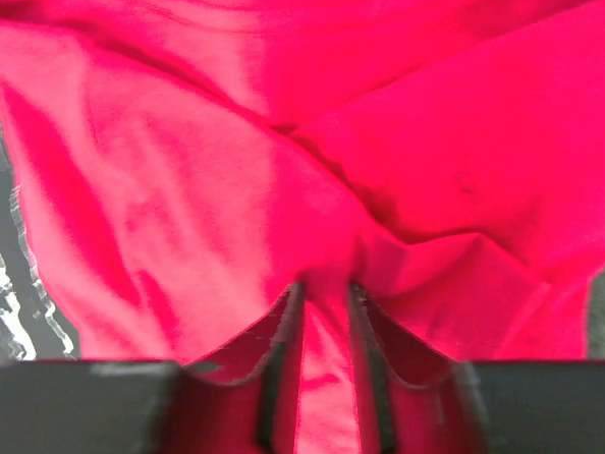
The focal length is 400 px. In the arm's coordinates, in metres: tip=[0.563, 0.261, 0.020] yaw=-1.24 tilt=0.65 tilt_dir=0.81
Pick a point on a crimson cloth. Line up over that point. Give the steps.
Crimson cloth: at (438, 149)
Where the gripper would land: (327, 289)
Gap right in the picture ≈ 0.037 m
Gap up in the picture ≈ 0.053 m
Picture right, in the arm's axes = (cos(yaw), sin(yaw)) = (cos(-1.24), sin(-1.24)) = (0.325, -0.946)
Picture up, in the arm's axes = (-sin(yaw), cos(yaw)) = (0.946, 0.325)
Move = gap right × picture right + gap up × picture up = 0.037 × (0.325, -0.946) + 0.053 × (0.946, 0.325) = (0.062, -0.018) m
New position = tip + move = (0.563, 0.261) + (0.062, -0.018) = (0.625, 0.243) m
Length of the move = √(0.062² + (-0.018)²) = 0.065 m
Lined up before the move (within 0.02 m)? 0.065 ≥ 0.02, so no
